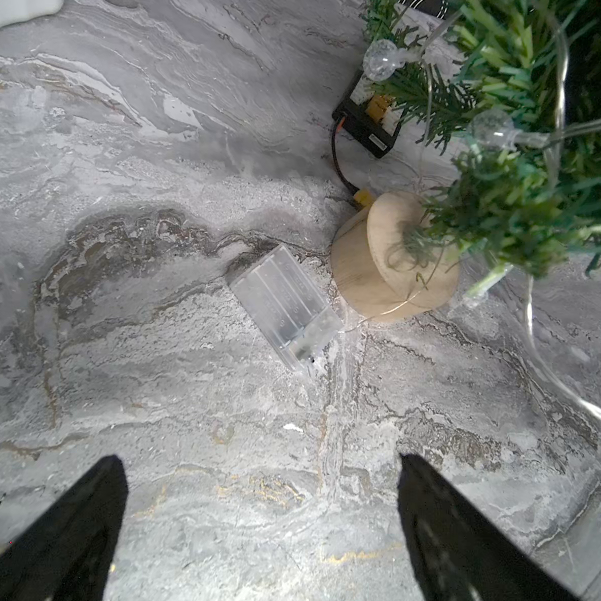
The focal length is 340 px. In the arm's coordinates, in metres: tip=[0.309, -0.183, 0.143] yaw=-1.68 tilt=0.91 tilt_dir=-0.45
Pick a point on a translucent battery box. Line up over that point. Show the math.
Translucent battery box: pixel (283, 301)
Going straight down, the gripper lands at: (178, 451)
Offset right in the image: about 0.062 m
Offset up in the image: about 0.092 m
Image right, in the arm's axes = (cos(yaw), sin(yaw)) = (cos(-1.68), sin(-1.68)) = (-0.109, -0.994)
Image up, in the arm's axes = (-sin(yaw), cos(yaw)) = (0.994, -0.109)
Move = offset right * image right + offset up * image up = 0.062 * (-0.109, -0.994) + 0.092 * (0.994, -0.109) = (0.085, -0.072) m
Target = tip + move = (0.309, -0.183) + (0.085, -0.072) = (0.394, -0.255) m
Length of the move = sqrt(0.085^2 + (-0.072)^2) = 0.111 m
Lined up to begin with (within 0.02 m)? 0.111 >= 0.02, so no
